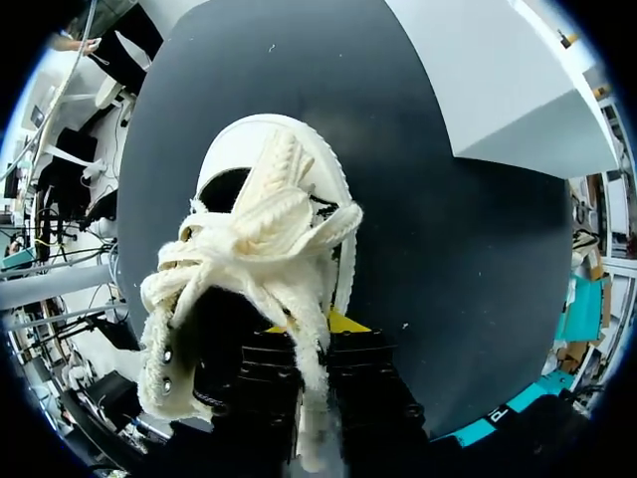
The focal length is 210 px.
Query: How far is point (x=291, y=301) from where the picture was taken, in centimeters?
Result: 7.2
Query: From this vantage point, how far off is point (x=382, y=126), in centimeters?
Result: 15.5
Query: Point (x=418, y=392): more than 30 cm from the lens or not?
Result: no
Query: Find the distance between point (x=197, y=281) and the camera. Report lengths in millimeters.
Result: 65
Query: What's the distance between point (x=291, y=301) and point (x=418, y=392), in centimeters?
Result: 20.7
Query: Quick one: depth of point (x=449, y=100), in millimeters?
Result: 134
